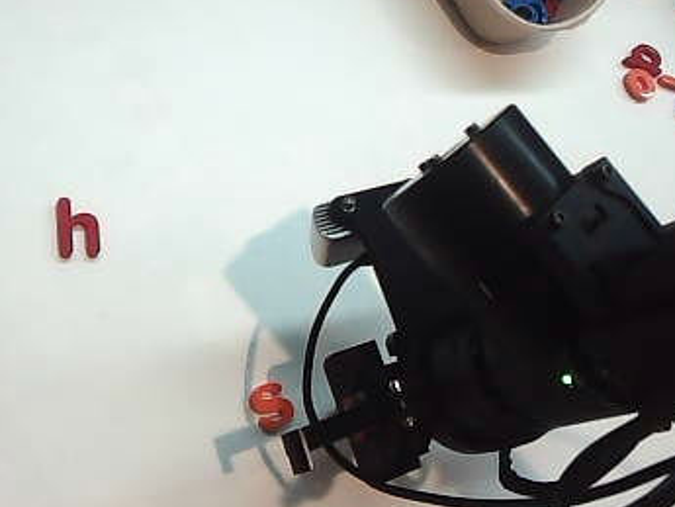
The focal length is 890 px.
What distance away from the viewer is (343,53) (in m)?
0.562

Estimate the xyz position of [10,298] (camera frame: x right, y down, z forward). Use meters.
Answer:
(-0.160, 0.022, 0.435)

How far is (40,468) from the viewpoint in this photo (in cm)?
41.7

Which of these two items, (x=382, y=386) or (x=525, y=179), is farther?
(x=382, y=386)

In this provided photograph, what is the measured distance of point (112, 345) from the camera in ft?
1.467

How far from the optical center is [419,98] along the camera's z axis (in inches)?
22.65

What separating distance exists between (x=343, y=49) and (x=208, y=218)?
0.502ft

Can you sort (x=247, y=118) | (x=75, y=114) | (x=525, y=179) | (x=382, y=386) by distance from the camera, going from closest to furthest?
(x=525, y=179) < (x=382, y=386) < (x=75, y=114) < (x=247, y=118)

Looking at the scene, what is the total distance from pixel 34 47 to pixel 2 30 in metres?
0.019

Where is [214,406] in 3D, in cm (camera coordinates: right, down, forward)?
(-6.3, 7.8, 45.8)

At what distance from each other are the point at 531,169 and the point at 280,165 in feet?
0.801

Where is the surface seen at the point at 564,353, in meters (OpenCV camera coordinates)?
(0.075, 0.033, 0.301)

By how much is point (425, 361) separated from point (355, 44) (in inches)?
10.22

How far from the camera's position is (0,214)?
1.460ft

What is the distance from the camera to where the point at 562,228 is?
0.943 feet

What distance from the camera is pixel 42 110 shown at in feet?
1.545

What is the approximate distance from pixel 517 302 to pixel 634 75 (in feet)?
1.357

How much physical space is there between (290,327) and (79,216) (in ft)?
0.418

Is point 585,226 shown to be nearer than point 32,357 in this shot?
Yes

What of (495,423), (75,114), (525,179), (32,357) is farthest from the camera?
(75,114)

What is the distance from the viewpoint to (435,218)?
303mm

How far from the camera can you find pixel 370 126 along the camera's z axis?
0.553 meters
